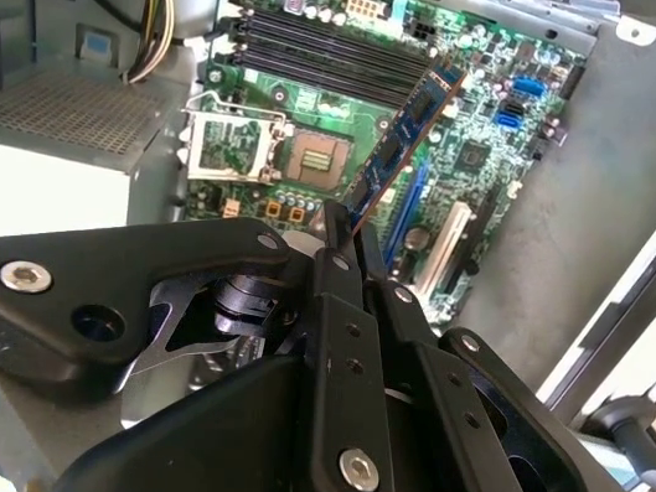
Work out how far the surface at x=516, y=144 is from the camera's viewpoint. Its depth is about 36 centimetres.
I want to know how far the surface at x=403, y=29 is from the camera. The depth is 31 centimetres.
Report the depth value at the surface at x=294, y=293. That's 11 centimetres.
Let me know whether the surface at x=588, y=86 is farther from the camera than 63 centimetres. nope
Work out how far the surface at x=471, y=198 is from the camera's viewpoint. I'd estimate 38 centimetres.
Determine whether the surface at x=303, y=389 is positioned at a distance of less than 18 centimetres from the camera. yep
